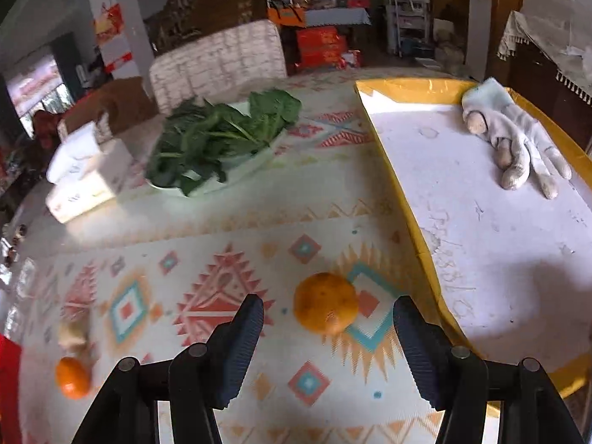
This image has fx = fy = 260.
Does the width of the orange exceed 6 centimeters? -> No.
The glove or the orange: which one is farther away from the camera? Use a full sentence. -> For the glove versus the orange, the deeper object is the glove.
